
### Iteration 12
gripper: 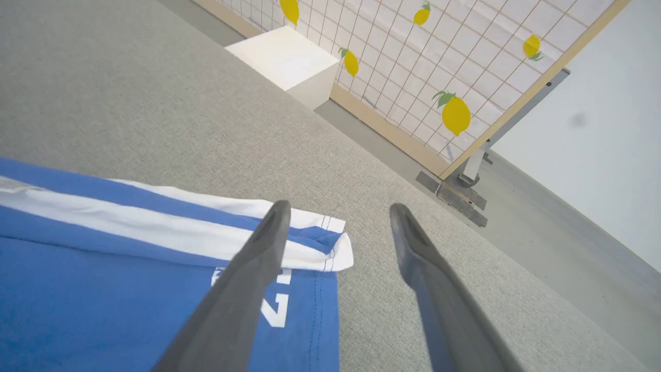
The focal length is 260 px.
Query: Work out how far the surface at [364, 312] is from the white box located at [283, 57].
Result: Roughly 28.3 in
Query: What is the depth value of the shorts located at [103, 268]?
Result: Roughly 5.9 in
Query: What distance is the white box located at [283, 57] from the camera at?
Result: Roughly 28.5 in
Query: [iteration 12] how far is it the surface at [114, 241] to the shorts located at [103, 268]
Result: Roughly 0.6 in

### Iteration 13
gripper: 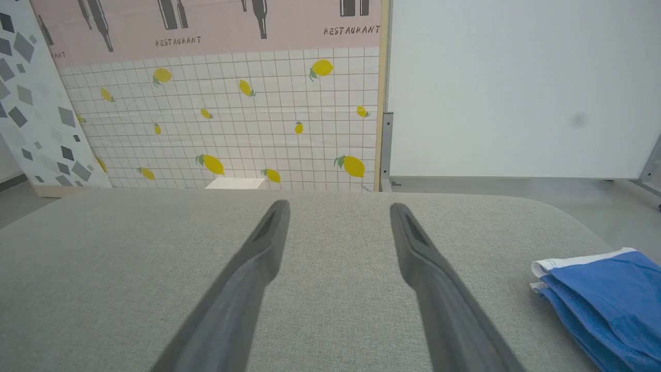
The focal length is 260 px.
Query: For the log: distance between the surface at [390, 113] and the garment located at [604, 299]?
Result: Roughly 33.6 in

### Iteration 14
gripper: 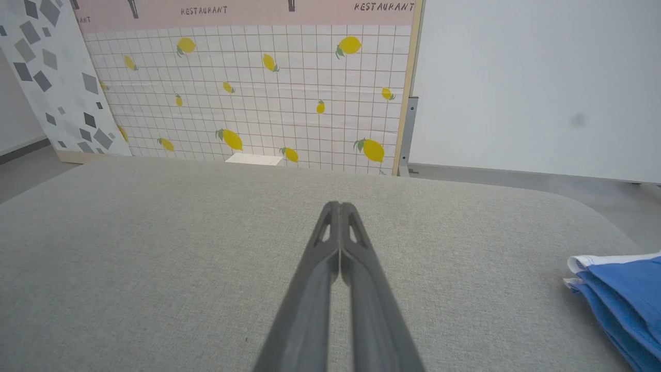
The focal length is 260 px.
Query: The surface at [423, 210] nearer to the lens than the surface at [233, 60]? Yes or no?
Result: Yes
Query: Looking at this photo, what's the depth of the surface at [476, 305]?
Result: Roughly 9.8 in
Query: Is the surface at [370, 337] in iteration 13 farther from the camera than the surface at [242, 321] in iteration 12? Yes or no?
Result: Yes
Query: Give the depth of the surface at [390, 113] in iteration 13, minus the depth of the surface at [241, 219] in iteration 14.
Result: 24.5 in
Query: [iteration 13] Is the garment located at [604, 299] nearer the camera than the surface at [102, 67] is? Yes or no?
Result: Yes
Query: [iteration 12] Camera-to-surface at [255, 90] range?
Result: Roughly 12.1 in
